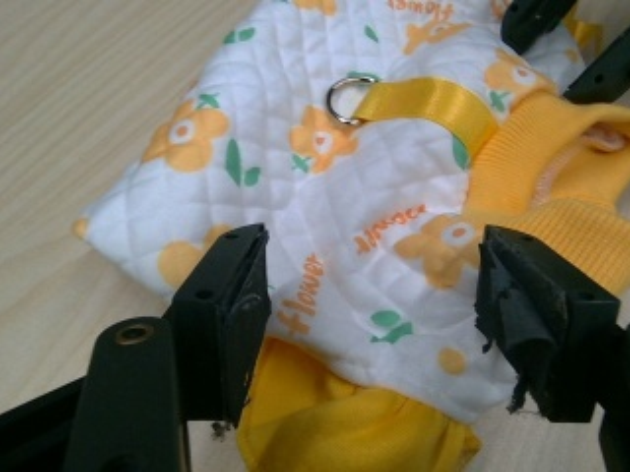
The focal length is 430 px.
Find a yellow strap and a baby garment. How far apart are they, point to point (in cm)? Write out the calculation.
Yellow strap: at (430, 99), depth ≈ 13.8 cm
Baby garment: at (375, 195), depth ≈ 13.3 cm
Difference in the image plane ≈ 3.7 cm
Depth difference = 13.8 - 13.3 = 0.5 cm
Distance = √(difference in the image plane² + depth difference²) = √(3.7² + 0.5²) = 3.7 cm
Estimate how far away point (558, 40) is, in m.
0.18
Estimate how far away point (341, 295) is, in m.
0.13
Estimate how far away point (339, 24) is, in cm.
16.8
